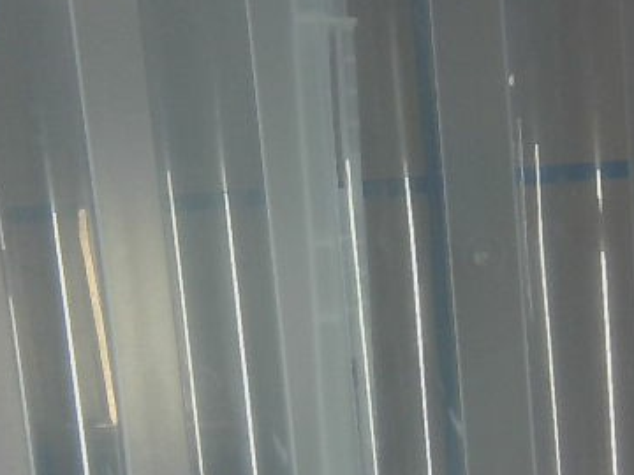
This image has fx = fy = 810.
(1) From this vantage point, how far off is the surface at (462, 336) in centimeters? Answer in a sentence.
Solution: The distance between the lens and the surface at (462, 336) is 46 cm.
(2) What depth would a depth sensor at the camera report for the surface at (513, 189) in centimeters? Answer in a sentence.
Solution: The image puts the surface at (513, 189) at a depth of 45 cm.
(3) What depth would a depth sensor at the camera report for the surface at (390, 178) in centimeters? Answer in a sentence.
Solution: The estimated depth of the surface at (390, 178) from the camera is 46 cm.
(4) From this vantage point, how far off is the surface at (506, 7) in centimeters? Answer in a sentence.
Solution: The depth of the surface at (506, 7) is 43 cm.
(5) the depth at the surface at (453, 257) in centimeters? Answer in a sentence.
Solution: The surface at (453, 257) sits 46 cm from the camera.
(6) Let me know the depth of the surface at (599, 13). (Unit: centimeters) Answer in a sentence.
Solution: The distance from the camera to the surface at (599, 13) is 42 cm.
